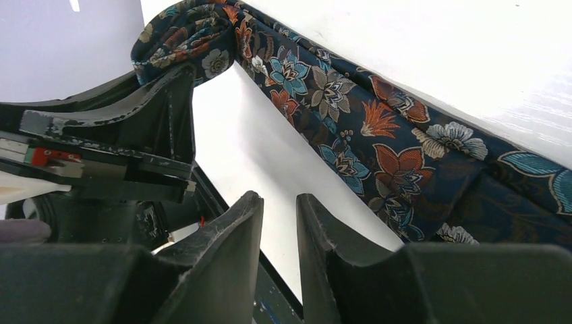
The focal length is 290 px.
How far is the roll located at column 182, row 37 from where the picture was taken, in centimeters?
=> 21.0
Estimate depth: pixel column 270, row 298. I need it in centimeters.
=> 35.0
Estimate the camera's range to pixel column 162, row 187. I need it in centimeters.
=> 17.7
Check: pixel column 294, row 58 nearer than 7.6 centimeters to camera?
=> No
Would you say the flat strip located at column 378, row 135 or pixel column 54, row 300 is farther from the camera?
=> flat strip located at column 378, row 135
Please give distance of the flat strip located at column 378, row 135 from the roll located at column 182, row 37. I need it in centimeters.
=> 15.9
